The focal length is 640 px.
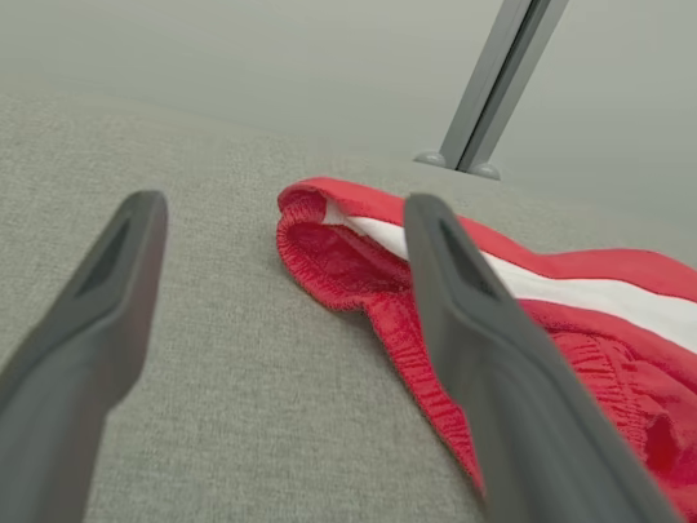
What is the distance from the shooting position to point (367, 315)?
0.289 m

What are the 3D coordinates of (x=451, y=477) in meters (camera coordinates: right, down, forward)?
(0.035, 0.075, 0.237)

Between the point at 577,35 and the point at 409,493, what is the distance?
60.8 centimetres

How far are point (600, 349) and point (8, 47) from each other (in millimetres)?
685

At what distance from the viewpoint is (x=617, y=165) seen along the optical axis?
788mm

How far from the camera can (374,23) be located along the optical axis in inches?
25.92

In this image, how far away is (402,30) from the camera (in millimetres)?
666

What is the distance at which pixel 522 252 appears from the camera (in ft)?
1.017

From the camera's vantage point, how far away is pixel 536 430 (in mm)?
70

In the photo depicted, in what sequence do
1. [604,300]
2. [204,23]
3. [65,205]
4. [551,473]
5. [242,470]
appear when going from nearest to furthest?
[551,473]
[242,470]
[604,300]
[65,205]
[204,23]

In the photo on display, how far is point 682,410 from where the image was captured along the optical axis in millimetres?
226

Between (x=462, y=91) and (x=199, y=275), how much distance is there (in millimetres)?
518

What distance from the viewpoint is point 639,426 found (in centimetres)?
21.1

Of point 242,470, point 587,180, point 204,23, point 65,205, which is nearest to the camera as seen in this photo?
point 242,470

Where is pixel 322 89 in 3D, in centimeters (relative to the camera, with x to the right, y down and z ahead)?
(-3.0, -19.7, 70.2)

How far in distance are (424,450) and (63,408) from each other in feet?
0.623

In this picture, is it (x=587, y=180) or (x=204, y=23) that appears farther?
(x=587, y=180)

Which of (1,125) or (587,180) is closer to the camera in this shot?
(1,125)

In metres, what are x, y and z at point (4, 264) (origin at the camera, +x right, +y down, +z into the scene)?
(-0.141, 0.001, 0.252)

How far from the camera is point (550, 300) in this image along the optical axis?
9.63 inches

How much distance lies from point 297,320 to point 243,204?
8.8 cm

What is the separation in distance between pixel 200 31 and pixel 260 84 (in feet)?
0.290

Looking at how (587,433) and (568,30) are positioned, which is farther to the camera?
(568,30)
